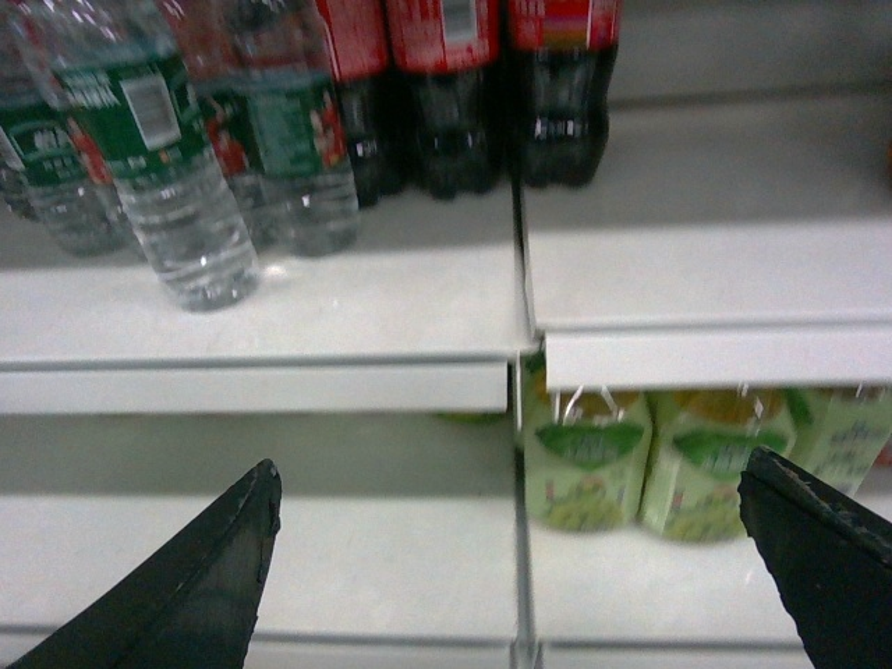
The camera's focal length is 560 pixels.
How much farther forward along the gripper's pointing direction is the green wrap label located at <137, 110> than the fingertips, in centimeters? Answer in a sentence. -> Depth-wise, along the approach, the green wrap label located at <137, 110> lies in front of the fingers by 22.3 centimeters.
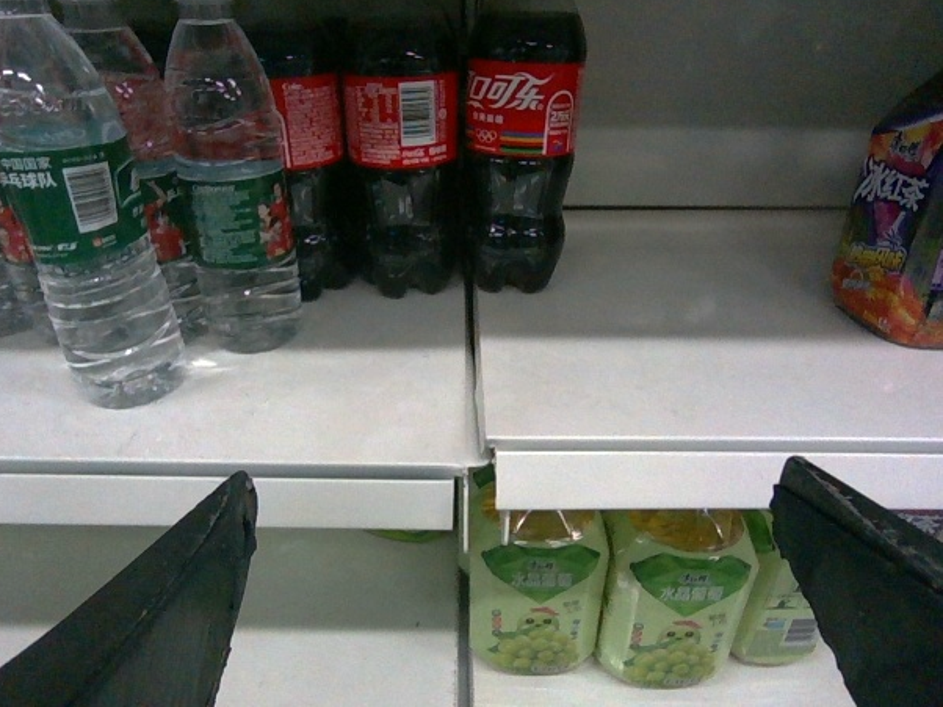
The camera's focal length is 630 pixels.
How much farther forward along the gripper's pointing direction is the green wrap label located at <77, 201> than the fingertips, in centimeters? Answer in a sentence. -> Depth-wise, along the approach, the green wrap label located at <77, 201> lies in front of the fingers by 21.3 centimeters.
